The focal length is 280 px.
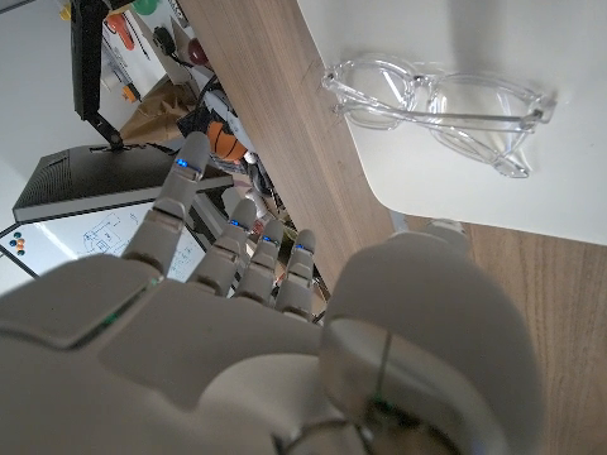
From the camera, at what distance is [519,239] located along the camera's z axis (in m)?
0.208

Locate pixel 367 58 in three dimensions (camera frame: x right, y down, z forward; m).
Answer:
(0.043, -0.104, 0.191)

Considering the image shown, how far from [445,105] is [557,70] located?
5.1 cm

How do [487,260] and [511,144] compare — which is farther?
[487,260]

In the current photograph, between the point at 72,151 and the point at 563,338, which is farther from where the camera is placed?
the point at 72,151

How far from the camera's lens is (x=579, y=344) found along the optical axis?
22.4 centimetres

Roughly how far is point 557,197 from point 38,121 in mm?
2226

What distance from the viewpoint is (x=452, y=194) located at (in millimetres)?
203

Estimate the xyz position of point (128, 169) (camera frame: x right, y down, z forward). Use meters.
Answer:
(-0.378, -0.114, 0.600)

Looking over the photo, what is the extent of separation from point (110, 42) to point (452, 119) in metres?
1.798

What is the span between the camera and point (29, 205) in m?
0.438

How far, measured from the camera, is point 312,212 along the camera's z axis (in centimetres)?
44.9

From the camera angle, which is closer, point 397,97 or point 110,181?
point 397,97

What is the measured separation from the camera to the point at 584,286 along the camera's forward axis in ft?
0.632

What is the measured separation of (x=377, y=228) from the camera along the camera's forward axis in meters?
0.337

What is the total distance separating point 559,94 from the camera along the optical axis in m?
0.134

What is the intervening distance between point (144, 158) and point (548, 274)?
2.502 feet

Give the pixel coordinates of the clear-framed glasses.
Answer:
[440, 104]
